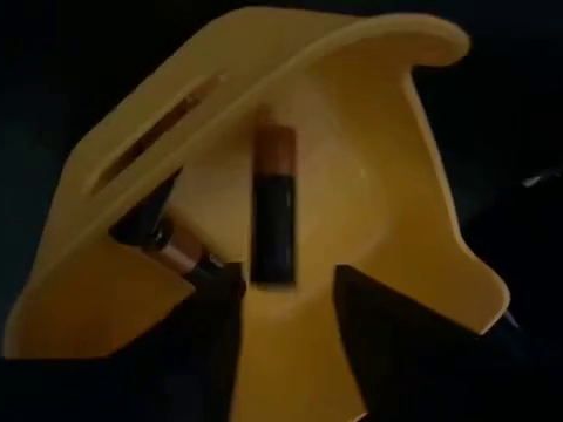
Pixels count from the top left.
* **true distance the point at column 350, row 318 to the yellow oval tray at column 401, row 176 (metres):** 0.069
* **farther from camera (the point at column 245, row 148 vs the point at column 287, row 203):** point at column 245, row 148
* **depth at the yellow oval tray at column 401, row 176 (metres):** 0.143
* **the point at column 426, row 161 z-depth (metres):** 0.119
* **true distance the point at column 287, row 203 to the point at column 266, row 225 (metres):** 0.009
